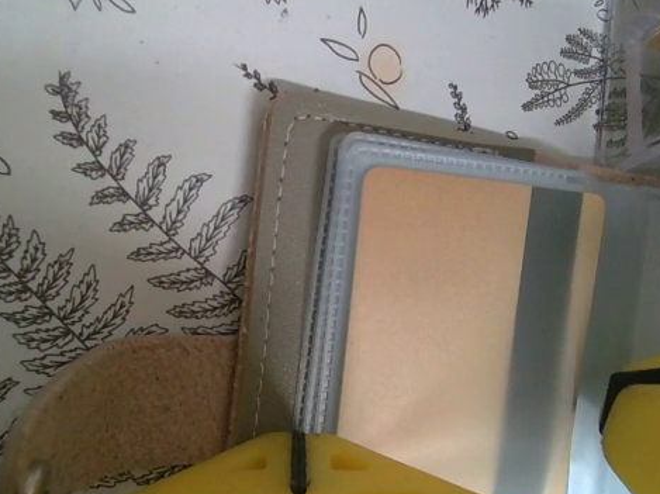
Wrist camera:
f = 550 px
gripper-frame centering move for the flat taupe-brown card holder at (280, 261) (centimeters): left by 0.3, up by 3.2
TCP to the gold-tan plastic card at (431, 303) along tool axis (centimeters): 2.0
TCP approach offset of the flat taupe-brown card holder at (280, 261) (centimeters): 1.3
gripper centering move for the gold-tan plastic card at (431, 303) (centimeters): right by 2.5, up by 1.9
